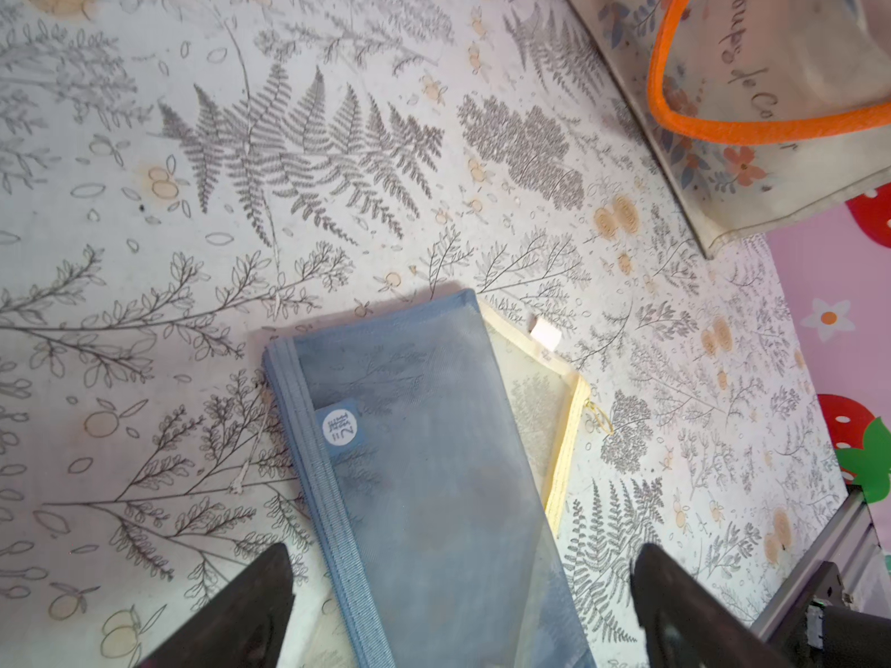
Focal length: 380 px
[request] To put the canvas bag at (x=769, y=61) at the small round label at (x=341, y=425), which way in the frame must it move? Answer with up or down.
[reply] down
[request] Seen from the wrist camera, is moving the canvas bag at (x=769, y=61) toward the small round label at (x=341, y=425) a move to the right or to the left?
[reply] left
[request] Moving the canvas bag at (x=769, y=61) so it sits at the small round label at (x=341, y=425): farther from the camera, or closer to the camera?
[reply] closer
